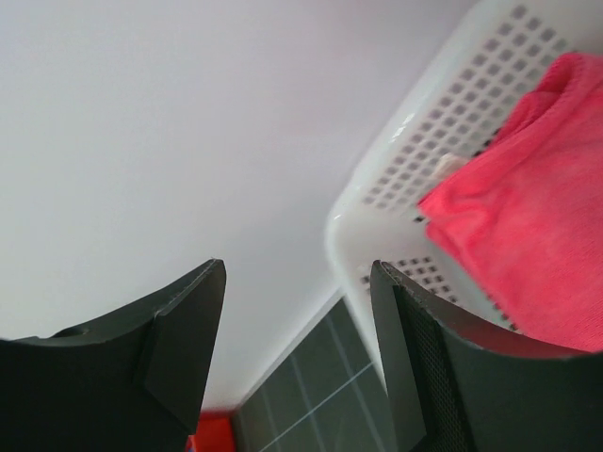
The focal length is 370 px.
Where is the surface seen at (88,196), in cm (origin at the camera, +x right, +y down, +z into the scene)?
(-15.3, -2.1, 26.1)

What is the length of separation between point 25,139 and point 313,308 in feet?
1.179

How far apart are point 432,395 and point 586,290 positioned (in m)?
0.208

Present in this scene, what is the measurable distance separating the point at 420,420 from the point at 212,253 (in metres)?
0.285

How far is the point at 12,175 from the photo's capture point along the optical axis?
232 millimetres

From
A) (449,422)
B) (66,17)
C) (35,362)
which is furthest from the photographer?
(66,17)

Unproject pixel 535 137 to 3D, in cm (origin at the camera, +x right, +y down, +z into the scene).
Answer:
(15.6, -6.0, 24.5)

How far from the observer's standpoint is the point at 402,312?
0.348ft

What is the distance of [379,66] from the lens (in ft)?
0.845

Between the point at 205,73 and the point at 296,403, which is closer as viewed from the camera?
the point at 205,73

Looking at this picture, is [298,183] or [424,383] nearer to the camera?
[424,383]

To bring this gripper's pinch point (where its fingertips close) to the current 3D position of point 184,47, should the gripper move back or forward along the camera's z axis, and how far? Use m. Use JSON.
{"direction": "forward", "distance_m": 0.060}

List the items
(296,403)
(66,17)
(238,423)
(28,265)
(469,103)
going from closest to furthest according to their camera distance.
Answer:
(66,17)
(469,103)
(28,265)
(296,403)
(238,423)

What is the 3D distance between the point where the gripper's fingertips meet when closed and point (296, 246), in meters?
0.230

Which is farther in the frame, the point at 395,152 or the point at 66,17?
the point at 395,152

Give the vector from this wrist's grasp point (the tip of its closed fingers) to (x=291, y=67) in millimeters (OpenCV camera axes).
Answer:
(-5, -121, 89)

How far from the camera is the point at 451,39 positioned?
0.752 feet

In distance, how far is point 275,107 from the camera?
256 millimetres

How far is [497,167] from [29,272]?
37.0 cm

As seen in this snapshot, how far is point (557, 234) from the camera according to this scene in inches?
9.48

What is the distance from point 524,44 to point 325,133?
0.140 m

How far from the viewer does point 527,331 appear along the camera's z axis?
0.253 m

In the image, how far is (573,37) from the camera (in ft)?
0.741

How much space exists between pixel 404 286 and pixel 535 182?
19.5 centimetres

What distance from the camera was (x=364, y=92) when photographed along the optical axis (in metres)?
0.269

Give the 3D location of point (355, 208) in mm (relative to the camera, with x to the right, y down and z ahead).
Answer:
(43, -14, 301)

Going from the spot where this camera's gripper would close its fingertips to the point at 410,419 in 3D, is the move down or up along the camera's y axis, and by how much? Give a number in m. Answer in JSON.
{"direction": "down", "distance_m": 0.033}
